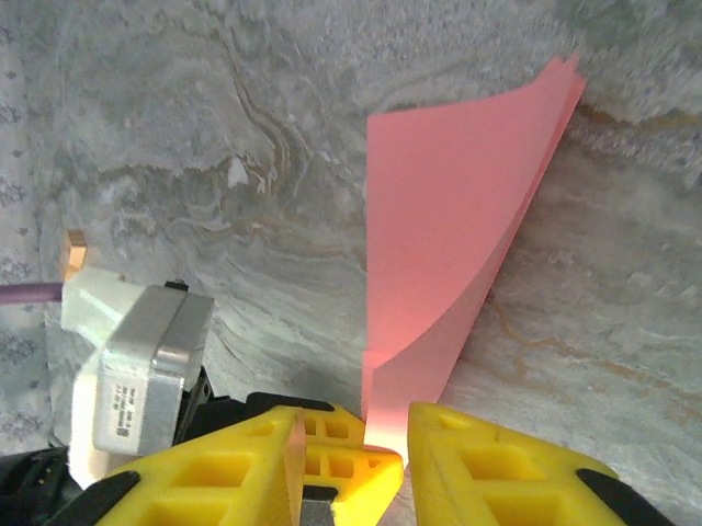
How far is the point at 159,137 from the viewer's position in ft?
1.078

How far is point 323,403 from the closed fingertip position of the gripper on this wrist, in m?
0.108

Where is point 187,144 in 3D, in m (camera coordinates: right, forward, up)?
(-0.116, 0.300, 0.084)

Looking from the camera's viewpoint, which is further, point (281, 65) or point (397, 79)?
point (281, 65)

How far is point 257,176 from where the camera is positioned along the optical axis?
0.246m

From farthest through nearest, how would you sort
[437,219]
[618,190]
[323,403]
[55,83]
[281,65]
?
[55,83] → [281,65] → [323,403] → [437,219] → [618,190]

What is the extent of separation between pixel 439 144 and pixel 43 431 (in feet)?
2.425

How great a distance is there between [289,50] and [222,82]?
0.066m

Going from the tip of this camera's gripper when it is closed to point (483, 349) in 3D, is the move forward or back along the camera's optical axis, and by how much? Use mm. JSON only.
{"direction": "forward", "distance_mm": 65}

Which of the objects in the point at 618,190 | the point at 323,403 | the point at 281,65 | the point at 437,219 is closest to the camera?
the point at 618,190

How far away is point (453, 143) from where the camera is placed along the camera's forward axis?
0.161 metres

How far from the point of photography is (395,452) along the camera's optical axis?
17.9 centimetres

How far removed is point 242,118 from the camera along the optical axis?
0.828 ft

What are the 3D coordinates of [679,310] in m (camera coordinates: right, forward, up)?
(0.091, 0.117, -0.013)

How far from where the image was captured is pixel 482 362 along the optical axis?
159 mm

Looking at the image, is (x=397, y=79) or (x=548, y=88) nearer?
(x=548, y=88)

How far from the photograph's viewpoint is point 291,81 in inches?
8.72

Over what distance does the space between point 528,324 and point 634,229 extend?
0.044 meters

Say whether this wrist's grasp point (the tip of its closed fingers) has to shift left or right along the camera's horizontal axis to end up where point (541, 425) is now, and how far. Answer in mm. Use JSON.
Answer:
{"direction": "right", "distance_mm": 63}

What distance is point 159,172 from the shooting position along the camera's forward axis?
1.090 ft

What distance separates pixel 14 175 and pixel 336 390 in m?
0.677

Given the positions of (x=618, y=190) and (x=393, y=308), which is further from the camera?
(x=393, y=308)

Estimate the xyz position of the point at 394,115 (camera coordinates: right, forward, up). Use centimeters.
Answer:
(1.7, 17.9, 6.2)

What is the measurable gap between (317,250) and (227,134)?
4.19 inches

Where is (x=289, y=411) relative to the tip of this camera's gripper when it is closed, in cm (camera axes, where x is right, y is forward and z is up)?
(-1.4, -0.7, 0.5)

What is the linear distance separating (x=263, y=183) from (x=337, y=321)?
0.091m

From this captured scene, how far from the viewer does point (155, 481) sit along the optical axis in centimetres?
6.2
